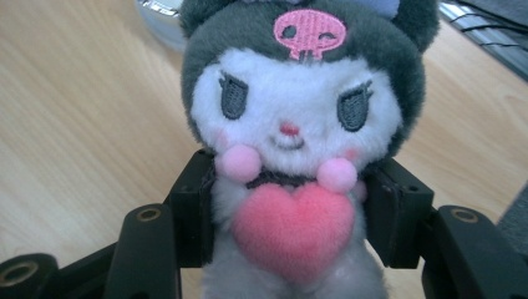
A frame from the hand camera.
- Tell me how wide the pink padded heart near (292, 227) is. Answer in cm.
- 2.8 cm.
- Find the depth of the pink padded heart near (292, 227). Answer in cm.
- 6.8 cm.
